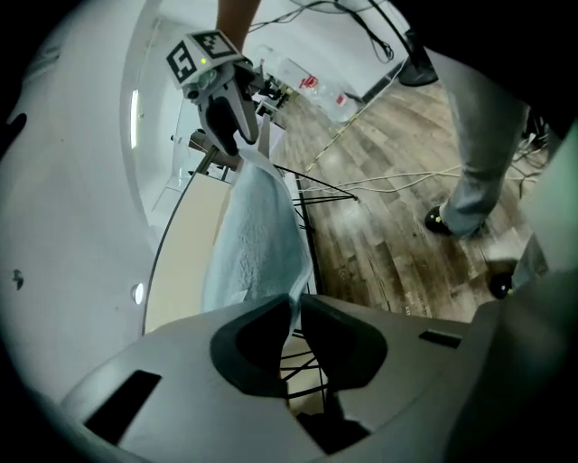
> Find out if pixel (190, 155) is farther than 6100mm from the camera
No
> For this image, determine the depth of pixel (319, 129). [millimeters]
1516
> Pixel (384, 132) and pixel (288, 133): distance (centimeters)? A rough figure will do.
217
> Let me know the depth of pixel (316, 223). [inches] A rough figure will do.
47
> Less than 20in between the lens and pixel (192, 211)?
No
